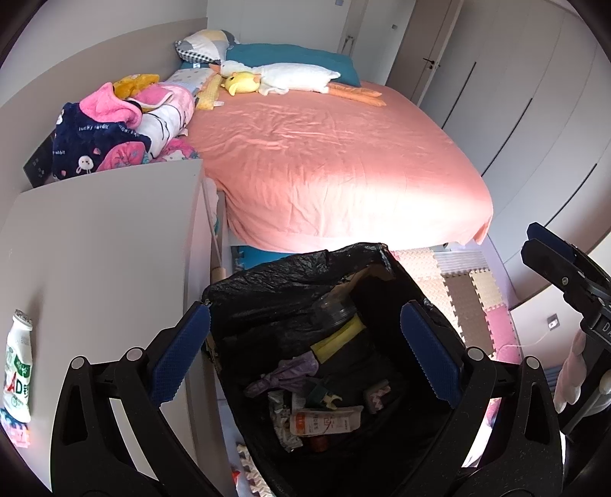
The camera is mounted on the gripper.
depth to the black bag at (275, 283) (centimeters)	35.2
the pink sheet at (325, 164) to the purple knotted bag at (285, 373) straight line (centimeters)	71.1
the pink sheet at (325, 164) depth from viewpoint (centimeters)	84.8
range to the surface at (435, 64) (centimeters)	156.6
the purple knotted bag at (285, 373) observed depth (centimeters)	40.7
